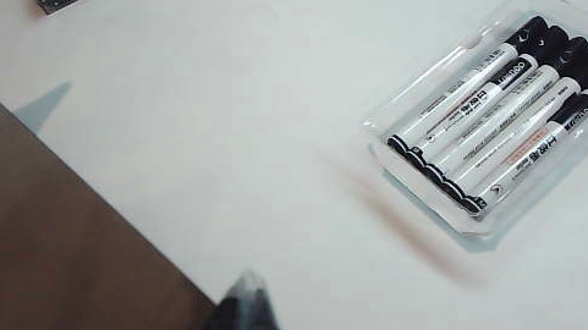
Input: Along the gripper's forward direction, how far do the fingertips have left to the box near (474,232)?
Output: roughly 6.4 inches
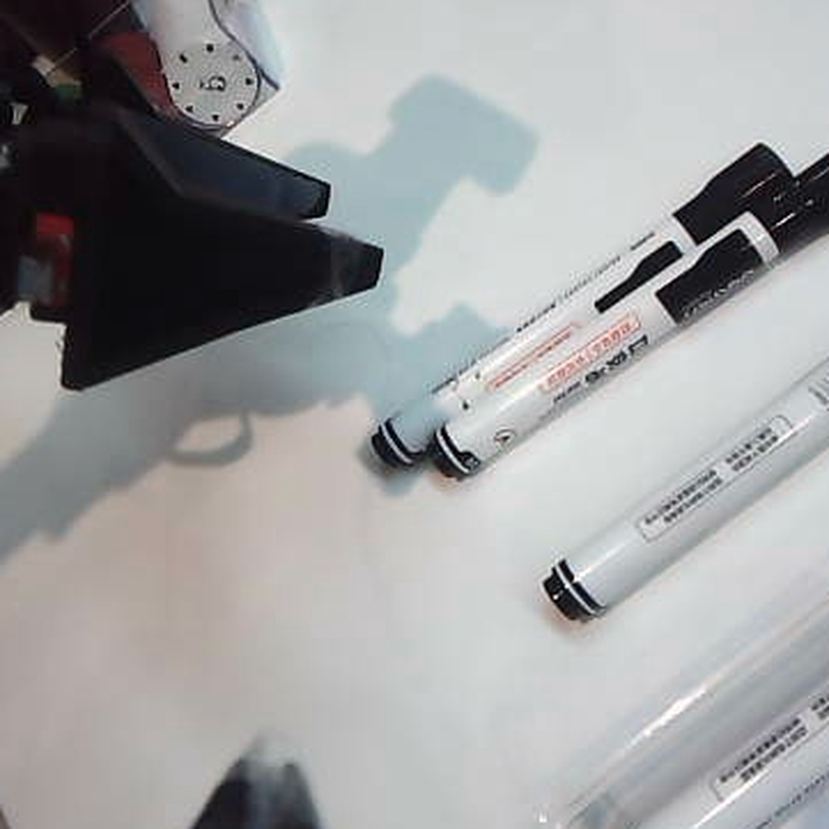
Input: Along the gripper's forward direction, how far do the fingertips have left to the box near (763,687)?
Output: roughly 4.3 inches
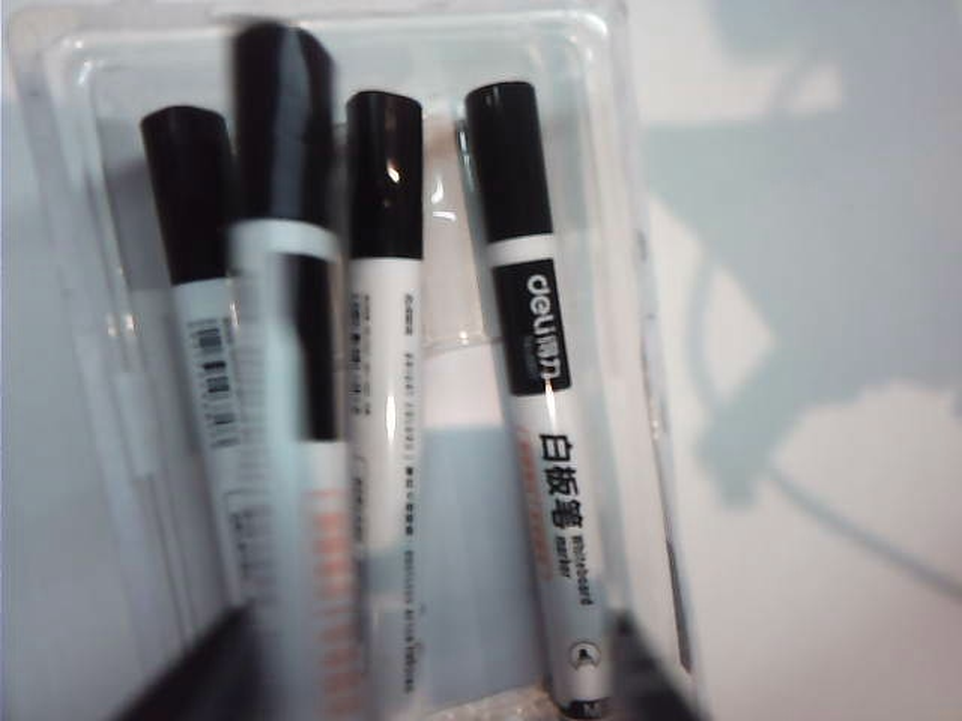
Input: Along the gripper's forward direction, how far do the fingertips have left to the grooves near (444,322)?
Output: roughly 2.8 inches
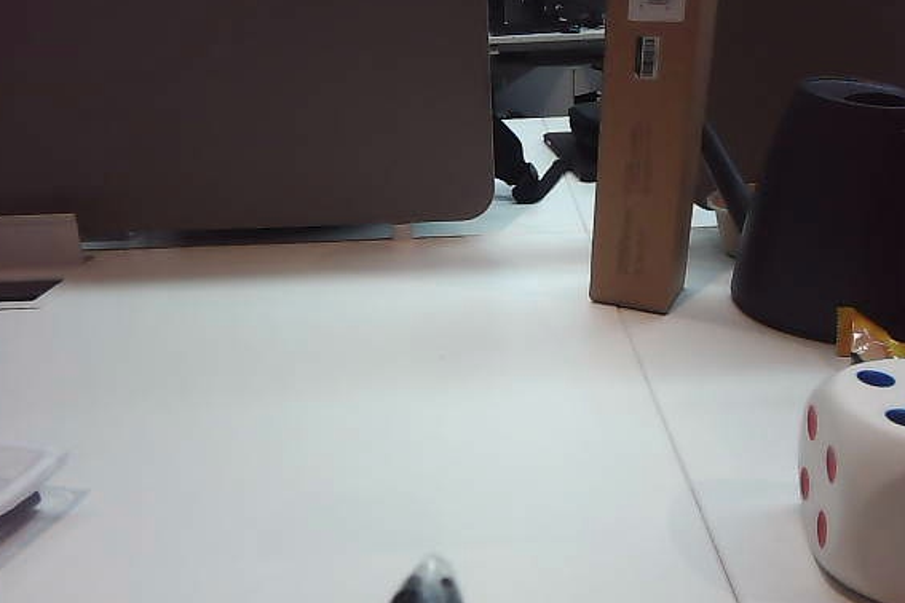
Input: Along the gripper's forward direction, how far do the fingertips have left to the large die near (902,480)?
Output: roughly 6.0 inches
